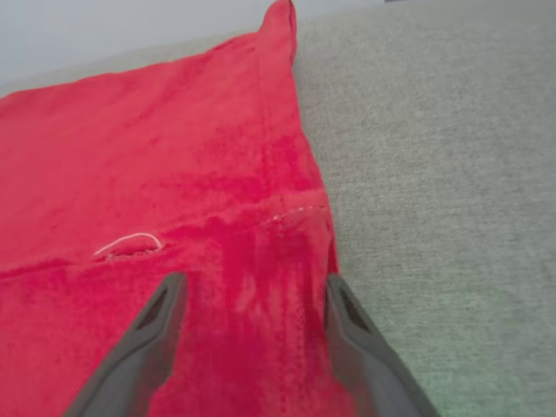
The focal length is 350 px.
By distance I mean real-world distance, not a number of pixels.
> Length of the straight line joining the spot at (202, 368) and the spot at (226, 391)?
10 mm
> The spot at (487, 44) — depth?
A: 327 mm
B: 555 mm
C: 192 mm
C
> From where the camera stands, is the spot at (7, 202) or the spot at (226, 391) closer?
A: the spot at (7, 202)
B: the spot at (226, 391)
B
> Estimate the distance between the camera and the spot at (202, 368).
A: 206 mm
B: 101 mm
B
> Given the spot at (546, 141) and the spot at (227, 321), return the one farther from the camera.
A: the spot at (227, 321)
B: the spot at (546, 141)
B
